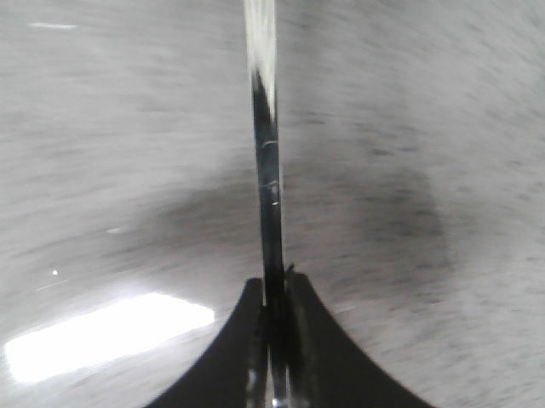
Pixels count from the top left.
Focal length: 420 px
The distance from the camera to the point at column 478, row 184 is 16 cm.
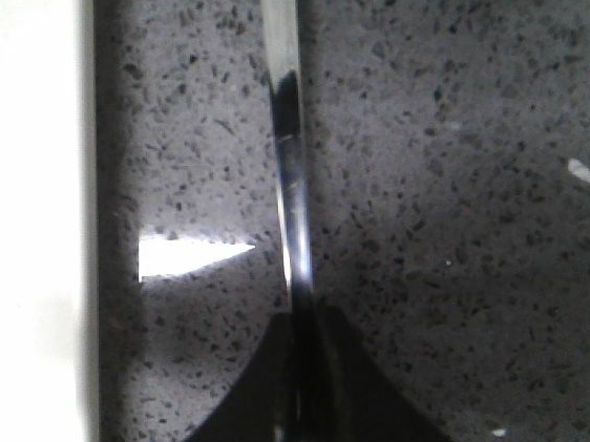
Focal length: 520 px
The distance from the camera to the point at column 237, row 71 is 12 cm.
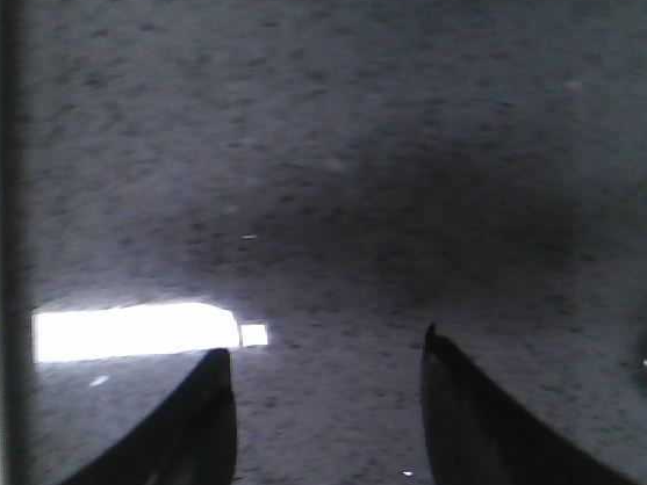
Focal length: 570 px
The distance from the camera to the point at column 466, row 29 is 20 cm.
